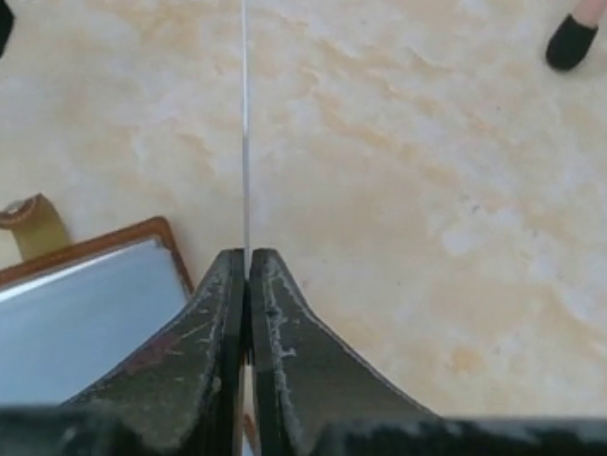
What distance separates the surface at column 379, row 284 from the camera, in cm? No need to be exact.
33 centimetres
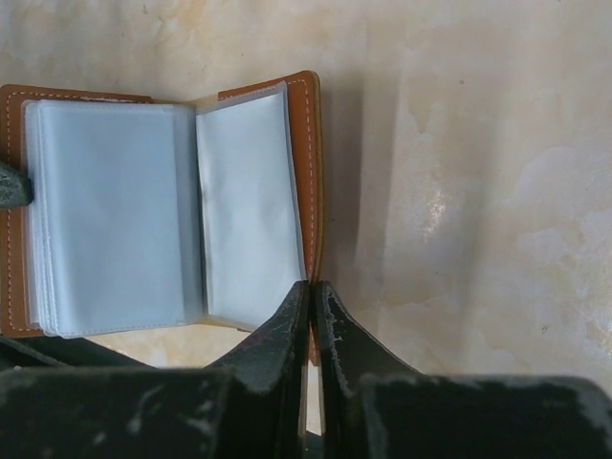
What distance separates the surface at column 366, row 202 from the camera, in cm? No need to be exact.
16 centimetres
